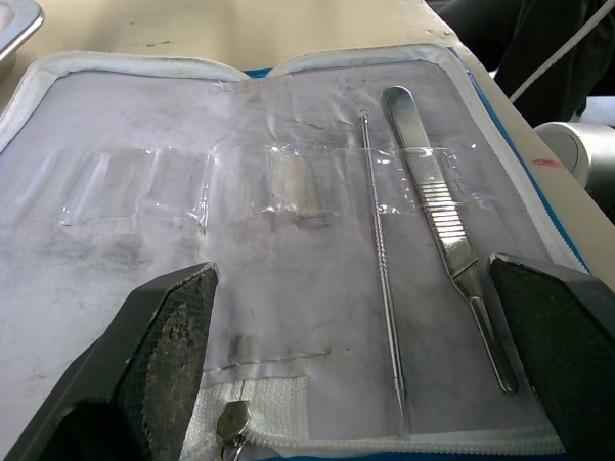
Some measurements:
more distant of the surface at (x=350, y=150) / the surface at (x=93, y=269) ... the surface at (x=350, y=150)
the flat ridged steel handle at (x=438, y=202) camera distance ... 116 millimetres
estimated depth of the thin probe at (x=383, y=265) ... 103 millimetres
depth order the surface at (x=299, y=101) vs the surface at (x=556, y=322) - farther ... the surface at (x=299, y=101)
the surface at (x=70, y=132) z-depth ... 142 millimetres
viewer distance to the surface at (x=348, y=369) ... 85 millimetres
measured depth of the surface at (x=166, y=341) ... 69 millimetres
